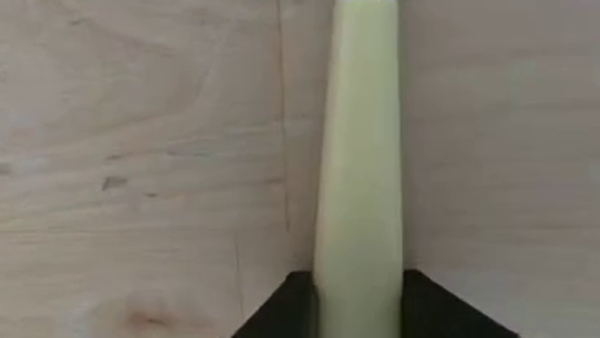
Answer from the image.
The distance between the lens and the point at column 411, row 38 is 8.8cm.
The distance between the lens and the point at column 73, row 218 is 10.1cm.
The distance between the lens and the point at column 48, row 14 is 9.1cm.
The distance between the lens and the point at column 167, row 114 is 9.4cm.
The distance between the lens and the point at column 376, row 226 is 9.3cm.
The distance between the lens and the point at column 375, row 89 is 8.8cm.
